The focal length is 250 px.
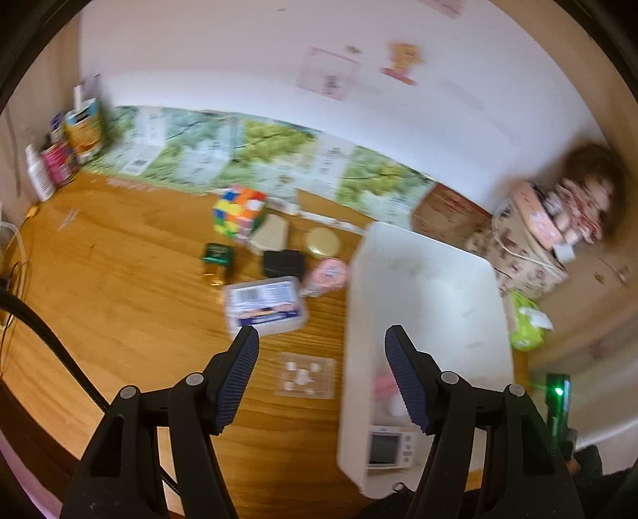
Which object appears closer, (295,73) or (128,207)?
(295,73)

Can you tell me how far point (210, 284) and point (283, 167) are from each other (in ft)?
0.849

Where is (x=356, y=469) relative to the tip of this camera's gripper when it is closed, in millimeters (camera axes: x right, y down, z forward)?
(35, 156, 40)

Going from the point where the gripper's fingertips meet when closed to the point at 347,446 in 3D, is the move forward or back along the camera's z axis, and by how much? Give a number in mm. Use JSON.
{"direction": "forward", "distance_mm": 76}

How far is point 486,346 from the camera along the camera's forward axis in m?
0.315

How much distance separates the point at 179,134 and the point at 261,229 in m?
0.287

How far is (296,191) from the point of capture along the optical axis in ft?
1.376

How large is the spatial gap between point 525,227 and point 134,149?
30.81 inches

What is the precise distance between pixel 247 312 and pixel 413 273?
272mm

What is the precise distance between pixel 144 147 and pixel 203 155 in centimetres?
15.5

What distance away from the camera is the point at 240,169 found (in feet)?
1.349

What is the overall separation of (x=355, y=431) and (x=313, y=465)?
7.8 cm

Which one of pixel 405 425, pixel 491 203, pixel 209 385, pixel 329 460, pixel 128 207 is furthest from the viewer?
pixel 491 203

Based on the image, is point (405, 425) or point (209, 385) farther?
point (405, 425)

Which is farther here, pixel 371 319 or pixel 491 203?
pixel 491 203

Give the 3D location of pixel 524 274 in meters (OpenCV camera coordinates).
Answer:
(0.386, 0.015, 0.342)

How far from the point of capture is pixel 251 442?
0.212 metres

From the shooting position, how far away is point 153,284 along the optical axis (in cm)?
26.6

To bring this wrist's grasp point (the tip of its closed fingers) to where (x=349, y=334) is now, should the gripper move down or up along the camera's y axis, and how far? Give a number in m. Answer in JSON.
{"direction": "down", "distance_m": 0.049}

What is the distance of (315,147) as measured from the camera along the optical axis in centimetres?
38.5

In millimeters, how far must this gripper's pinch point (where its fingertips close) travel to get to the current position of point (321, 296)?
200

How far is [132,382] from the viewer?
0.200 metres

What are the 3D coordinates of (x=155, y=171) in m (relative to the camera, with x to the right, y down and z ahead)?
(-0.305, -0.177, 0.357)

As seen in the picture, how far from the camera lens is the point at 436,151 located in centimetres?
34.9

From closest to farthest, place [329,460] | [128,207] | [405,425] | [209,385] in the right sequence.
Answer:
[209,385], [329,460], [405,425], [128,207]

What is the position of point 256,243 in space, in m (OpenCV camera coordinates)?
(-0.084, -0.031, 0.316)

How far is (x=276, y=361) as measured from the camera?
0.885 feet
